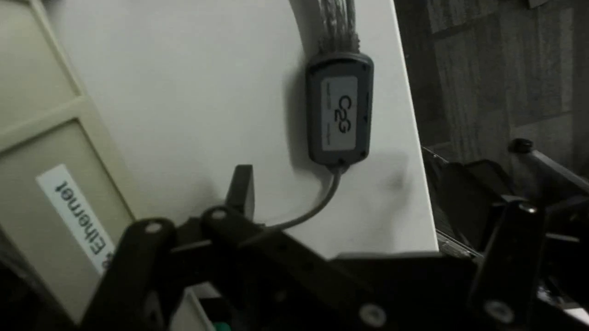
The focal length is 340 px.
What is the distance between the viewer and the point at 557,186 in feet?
6.04

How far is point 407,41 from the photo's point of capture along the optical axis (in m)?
1.55

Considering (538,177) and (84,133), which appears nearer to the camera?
(84,133)

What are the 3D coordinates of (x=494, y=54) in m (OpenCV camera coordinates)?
(0.907, -0.491, 1.544)

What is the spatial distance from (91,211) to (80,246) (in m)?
0.01

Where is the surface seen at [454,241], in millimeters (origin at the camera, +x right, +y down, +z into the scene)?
(425, 216, 908)

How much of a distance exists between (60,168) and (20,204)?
0.059 feet

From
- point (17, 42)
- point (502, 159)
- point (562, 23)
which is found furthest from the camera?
point (502, 159)

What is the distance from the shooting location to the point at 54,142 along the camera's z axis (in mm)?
129

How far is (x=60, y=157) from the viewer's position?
130mm

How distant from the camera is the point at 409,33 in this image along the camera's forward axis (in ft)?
5.03

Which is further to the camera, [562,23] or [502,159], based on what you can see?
[502,159]

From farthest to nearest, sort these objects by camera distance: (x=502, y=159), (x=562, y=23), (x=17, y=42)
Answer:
(x=502, y=159) > (x=562, y=23) > (x=17, y=42)

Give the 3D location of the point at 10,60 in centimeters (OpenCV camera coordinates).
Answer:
(-10.1, -3.6, 11.9)

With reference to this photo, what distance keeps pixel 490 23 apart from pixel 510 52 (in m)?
0.17

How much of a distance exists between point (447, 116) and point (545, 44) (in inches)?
19.69

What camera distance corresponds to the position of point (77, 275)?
13.4cm

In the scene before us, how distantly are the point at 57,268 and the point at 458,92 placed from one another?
179.6 centimetres

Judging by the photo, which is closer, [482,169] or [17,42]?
[17,42]

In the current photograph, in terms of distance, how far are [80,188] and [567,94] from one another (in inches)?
80.06

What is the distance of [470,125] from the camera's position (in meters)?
1.73

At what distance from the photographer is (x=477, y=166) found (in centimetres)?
176.1

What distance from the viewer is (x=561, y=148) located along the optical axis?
1735 mm
